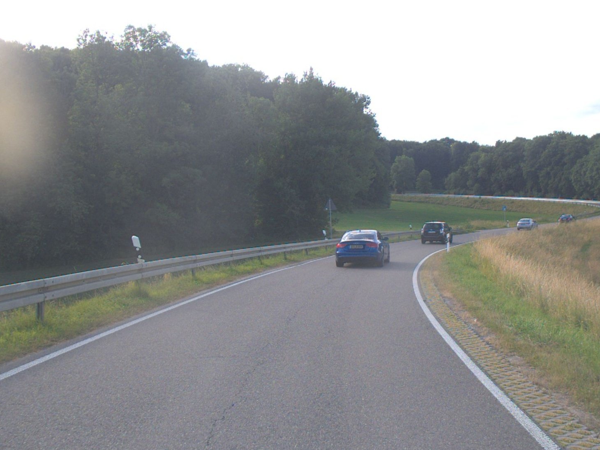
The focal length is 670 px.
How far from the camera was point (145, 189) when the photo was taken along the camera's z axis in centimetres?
7484

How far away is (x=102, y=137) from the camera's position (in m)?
66.9

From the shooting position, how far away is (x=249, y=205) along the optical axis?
7364cm

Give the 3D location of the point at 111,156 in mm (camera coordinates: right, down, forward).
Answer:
(-19485, -6833, 70327)

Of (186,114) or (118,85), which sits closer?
(118,85)

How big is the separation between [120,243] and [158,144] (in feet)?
34.6

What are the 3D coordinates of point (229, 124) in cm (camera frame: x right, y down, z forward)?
(-773, -1060, 7437)

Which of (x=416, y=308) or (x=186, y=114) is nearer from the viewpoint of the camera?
(x=416, y=308)

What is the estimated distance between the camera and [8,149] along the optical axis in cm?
6203

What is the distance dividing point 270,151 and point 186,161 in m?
9.72

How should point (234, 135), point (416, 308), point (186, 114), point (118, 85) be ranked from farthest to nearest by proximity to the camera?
point (186, 114) > point (234, 135) > point (118, 85) > point (416, 308)

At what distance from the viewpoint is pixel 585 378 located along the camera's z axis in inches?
271

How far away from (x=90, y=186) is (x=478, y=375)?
64341 millimetres

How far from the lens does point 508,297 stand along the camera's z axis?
14514 millimetres

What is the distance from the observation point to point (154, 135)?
245ft

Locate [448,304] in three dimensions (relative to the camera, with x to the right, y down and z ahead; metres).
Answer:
(3.19, 1.62, 14.14)

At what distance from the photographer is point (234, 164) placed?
241 feet

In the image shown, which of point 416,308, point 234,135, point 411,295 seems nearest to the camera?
point 416,308

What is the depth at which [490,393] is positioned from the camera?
6.41 metres

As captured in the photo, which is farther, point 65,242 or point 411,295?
point 65,242

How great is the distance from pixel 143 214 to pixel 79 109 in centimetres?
1193

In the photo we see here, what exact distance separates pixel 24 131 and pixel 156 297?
5546cm

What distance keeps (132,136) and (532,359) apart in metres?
66.3
